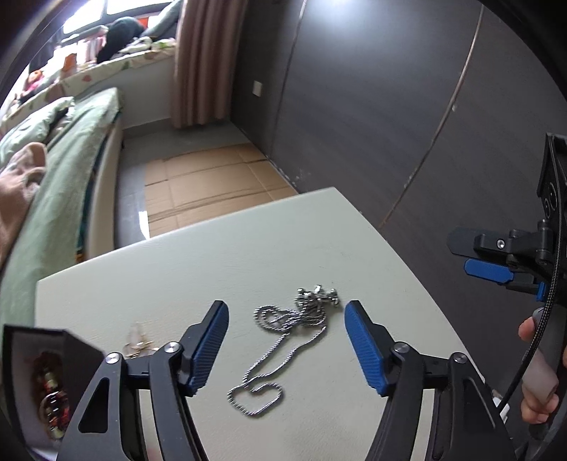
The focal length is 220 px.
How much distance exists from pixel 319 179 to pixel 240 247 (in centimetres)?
71.5

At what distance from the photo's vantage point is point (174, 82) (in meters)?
0.916

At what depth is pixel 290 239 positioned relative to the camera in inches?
9.39

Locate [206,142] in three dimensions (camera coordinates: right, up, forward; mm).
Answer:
(-495, 661, 1202)

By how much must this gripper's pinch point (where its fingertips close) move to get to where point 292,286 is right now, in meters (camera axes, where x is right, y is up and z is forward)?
(0.008, -0.003, 0.074)

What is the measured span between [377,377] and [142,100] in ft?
5.581

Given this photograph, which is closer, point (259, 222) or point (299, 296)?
point (299, 296)

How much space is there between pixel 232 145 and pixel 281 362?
1.304 m

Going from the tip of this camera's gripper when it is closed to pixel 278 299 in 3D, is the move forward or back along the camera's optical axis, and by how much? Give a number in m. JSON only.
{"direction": "forward", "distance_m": 0.063}

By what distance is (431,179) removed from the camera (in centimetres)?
45.8

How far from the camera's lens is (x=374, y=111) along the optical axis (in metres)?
0.526

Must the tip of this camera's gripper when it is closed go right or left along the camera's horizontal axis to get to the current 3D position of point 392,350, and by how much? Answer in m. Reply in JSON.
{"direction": "right", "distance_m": 0.041}

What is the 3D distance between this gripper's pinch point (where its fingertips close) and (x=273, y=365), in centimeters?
6.6

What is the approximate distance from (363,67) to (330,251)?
642 mm

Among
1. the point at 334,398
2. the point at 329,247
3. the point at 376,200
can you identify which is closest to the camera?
the point at 334,398

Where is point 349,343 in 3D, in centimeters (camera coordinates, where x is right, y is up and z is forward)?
(5.8, -8.7, 17.8)

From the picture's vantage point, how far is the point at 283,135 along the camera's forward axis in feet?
3.164

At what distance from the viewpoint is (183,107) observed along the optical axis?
109.3cm

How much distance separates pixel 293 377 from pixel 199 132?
5.087ft

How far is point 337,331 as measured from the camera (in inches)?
7.24

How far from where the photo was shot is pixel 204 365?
72mm

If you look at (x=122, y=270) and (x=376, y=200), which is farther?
(x=376, y=200)

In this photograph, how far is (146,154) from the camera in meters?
1.032

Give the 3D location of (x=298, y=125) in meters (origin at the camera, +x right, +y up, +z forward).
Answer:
(0.057, 0.527, 0.847)

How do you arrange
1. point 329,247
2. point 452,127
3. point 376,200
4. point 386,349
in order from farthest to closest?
1. point 376,200
2. point 452,127
3. point 329,247
4. point 386,349

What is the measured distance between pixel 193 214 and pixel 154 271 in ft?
2.296

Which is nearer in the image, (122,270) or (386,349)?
(386,349)
